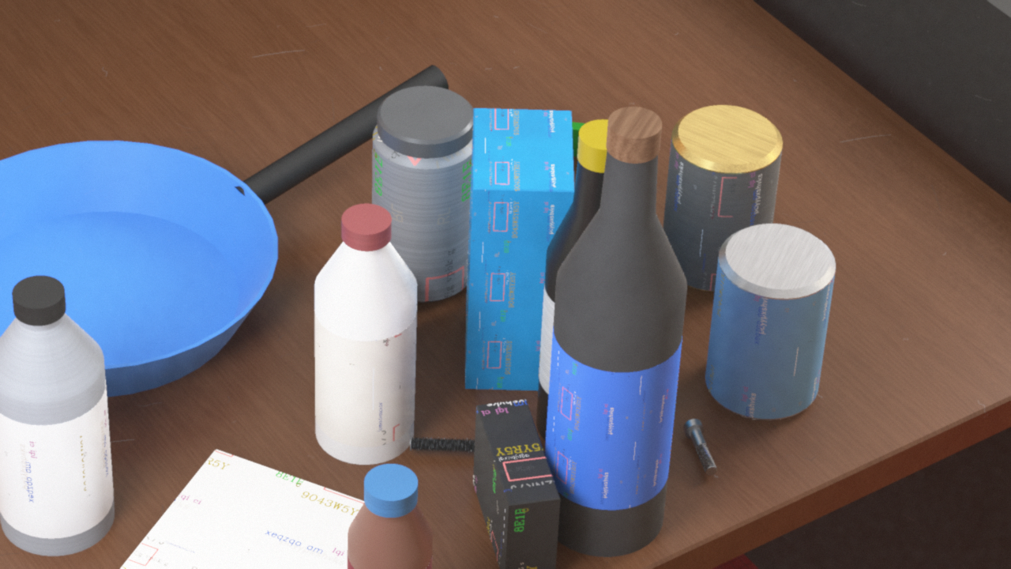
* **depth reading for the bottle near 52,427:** 5.4 feet
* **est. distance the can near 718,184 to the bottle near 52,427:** 1.6 feet
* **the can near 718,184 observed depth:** 6.1 feet
